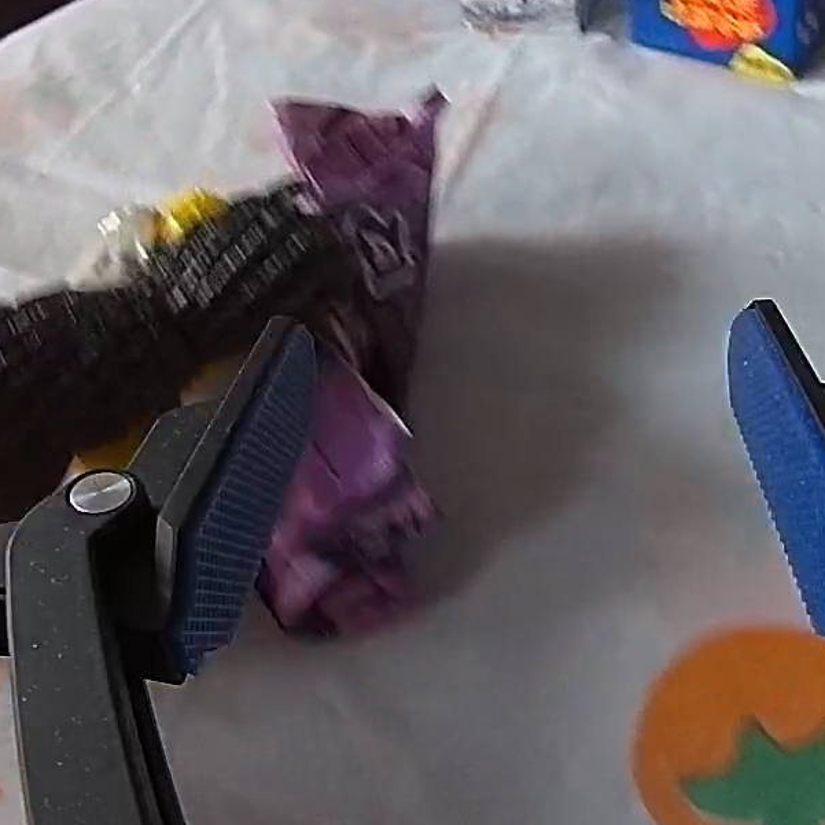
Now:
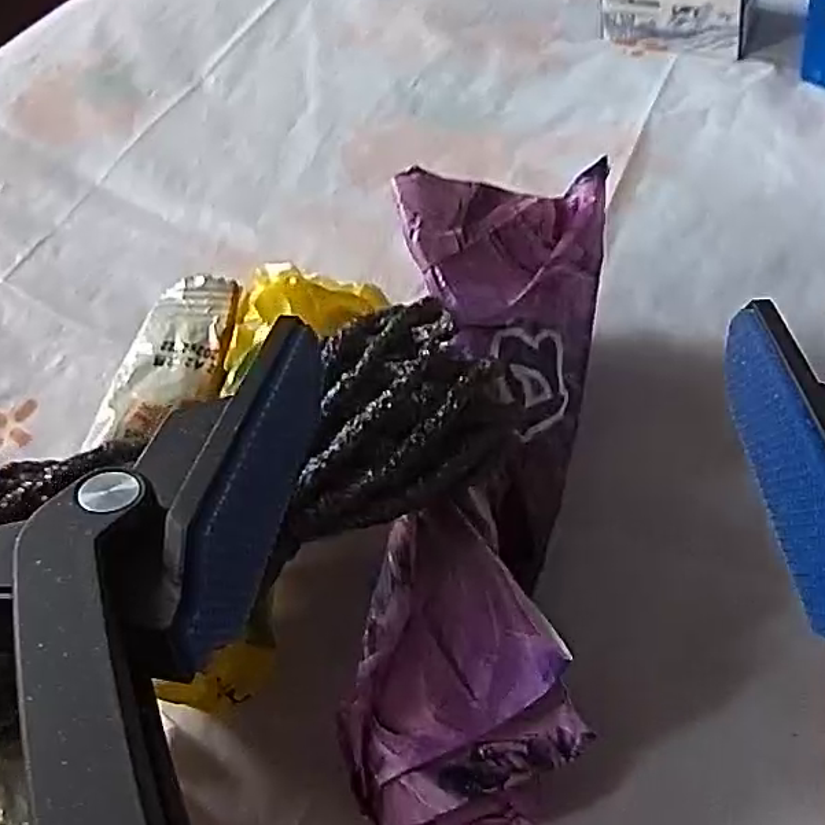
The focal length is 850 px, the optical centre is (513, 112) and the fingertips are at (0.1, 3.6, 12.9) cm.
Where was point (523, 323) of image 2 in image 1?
[370, 202]
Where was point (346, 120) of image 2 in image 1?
[248, 105]
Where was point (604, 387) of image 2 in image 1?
[452, 272]
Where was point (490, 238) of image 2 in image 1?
[344, 141]
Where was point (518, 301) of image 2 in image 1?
[367, 187]
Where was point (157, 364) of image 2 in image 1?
[97, 273]
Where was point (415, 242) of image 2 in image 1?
[288, 151]
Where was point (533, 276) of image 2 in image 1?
[375, 166]
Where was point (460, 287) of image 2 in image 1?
[323, 180]
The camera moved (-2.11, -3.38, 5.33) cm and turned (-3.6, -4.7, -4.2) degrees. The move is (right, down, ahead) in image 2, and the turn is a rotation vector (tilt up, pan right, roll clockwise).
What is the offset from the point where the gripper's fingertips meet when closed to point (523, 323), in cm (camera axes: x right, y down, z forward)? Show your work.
Match in image 1: (370, 202)
Lens distortion: small
Corrected for the turn = (370, 202) rotated by (3.6, 4.7, 4.2) degrees = (437, 140)
Disparity in y = 140 − 323 = -183 px
Pixels from centre = 140 − 112 = 28 px
Depth = (focal length × move down − pixels from centre × move ahead) / disparity = (850 × (-3.38) − 28 × 5.33) / (-183) = (-2873 − 149.24) / (-183) = -3022.24 / (-183) = 16.5 cm
Right of the camera = (x − centre x) × depth / focal length = (523 − 513) × 16.5 / 850 = 0.2 cm
Down from the camera = (y − centre y) × depth / focal length = (323 − 112) × 16.5 / 850 = 4.1 cm
From the fingertips = (right, down, depth) − fingertips = (0.2, 4.1, 16.5) − (0.1, 3.6, 12.9) = (0.1, 0.5, 3.6) cm
Between the fingers? no
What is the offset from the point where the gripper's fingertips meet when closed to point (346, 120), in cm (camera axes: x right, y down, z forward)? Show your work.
Match in image 1: (248, 105)
Lens distortion: small
Corrected for the turn = (248, 105) rotated by (3.6, 4.7, 4.2) degrees = (325, 36)
Disparity in y = 36 − 120 = -84 px
Pixels from centre = 36 − 112 = -76 px
Depth = (focal length × move down − pixels from centre × move ahead) / disparity = (850 × (-3.38) − (-76) × 5.33) / (-84) = (-2873 − (-405.08)) / (-84) = -2467.92 / (-84) = 29.4 cm
Right of the camera = (x − centre x) × depth / focal length = (346 − 513) × 29.4 / 850 = -5.8 cm
Down from the camera = (y − centre y) × depth / focal length = (120 − 112) × 29.4 / 850 = 0.3 cm
From the fingertips = (right, down, depth) − fingertips = (-5.8, 0.3, 29.4) − (0.1, 3.6, 12.9) = (-5.9, -3.3, 16.5) cm
Between the fingers? no
